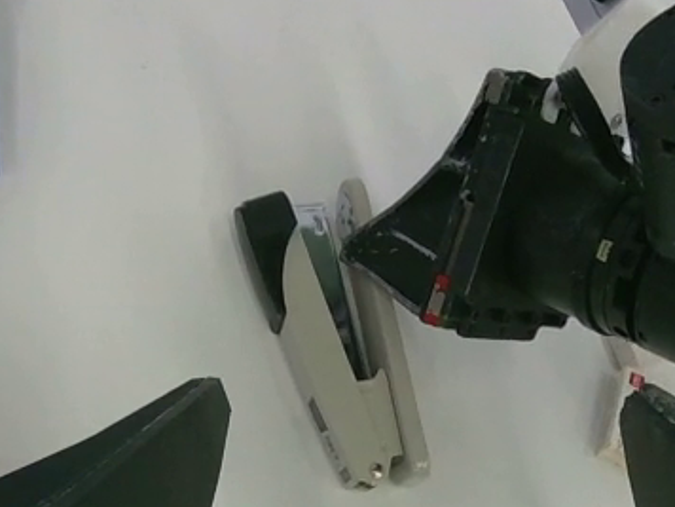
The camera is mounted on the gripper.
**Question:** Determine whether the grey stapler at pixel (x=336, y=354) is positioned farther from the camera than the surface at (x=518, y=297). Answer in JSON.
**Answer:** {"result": true}

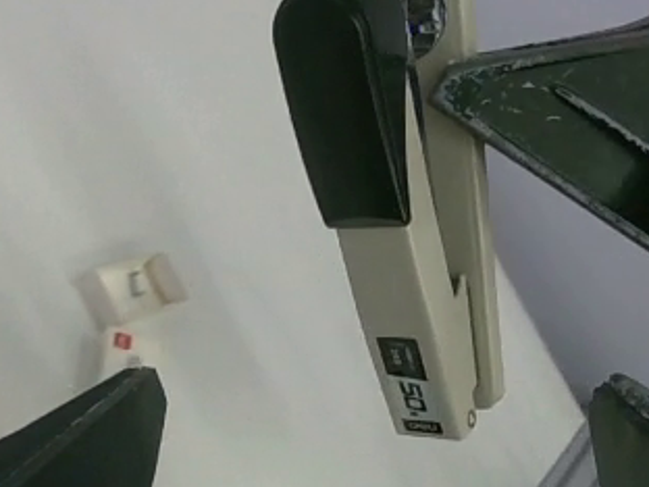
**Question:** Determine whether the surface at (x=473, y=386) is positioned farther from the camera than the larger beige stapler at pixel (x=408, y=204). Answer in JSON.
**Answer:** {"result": true}

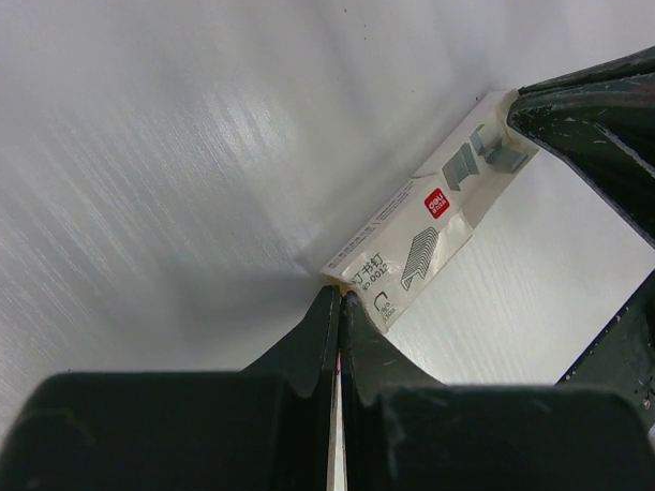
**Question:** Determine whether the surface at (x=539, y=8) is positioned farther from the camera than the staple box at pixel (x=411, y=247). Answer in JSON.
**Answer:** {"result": true}

